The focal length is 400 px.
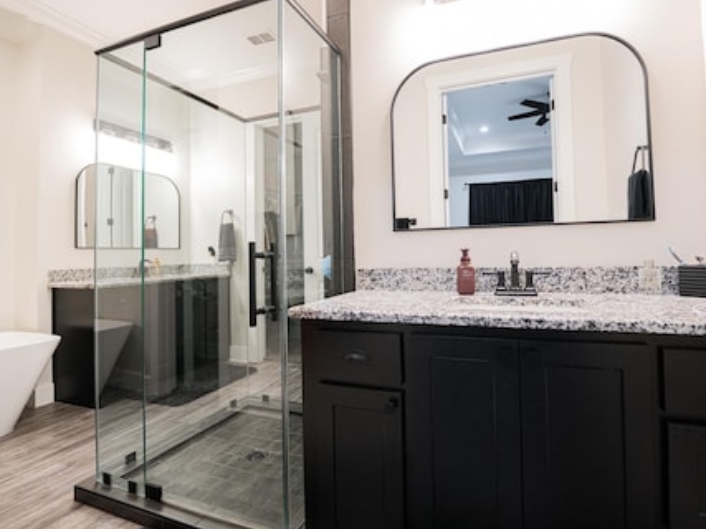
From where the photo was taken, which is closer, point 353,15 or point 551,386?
point 551,386

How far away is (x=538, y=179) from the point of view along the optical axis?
1.68 meters

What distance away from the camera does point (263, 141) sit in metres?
2.30

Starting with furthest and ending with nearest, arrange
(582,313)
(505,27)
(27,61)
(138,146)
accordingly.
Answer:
(27,61)
(138,146)
(505,27)
(582,313)

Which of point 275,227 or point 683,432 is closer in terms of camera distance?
point 683,432

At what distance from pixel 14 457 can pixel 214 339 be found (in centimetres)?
118

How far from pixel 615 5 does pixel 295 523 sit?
2.57 meters

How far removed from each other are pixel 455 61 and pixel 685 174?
1.10 meters

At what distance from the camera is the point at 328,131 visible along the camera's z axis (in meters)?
2.14

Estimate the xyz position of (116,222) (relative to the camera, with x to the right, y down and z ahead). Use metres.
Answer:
(-1.54, -0.30, 2.84)

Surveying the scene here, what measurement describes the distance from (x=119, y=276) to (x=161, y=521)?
1392mm

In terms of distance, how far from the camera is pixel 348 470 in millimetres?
1413

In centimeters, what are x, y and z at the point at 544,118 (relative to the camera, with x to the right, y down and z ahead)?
(85, -64, 164)

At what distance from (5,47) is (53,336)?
7.58 feet

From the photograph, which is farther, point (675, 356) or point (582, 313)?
point (582, 313)

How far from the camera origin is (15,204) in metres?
3.45

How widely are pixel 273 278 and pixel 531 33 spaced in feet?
5.42

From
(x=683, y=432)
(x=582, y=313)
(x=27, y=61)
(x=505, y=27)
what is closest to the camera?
(x=683, y=432)

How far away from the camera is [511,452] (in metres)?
1.18

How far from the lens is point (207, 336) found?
9.60 ft

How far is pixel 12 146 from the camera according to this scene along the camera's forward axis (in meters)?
3.41

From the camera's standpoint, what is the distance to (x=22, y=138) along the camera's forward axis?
3.38m

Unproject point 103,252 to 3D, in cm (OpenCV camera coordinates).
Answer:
(-151, -9, 266)
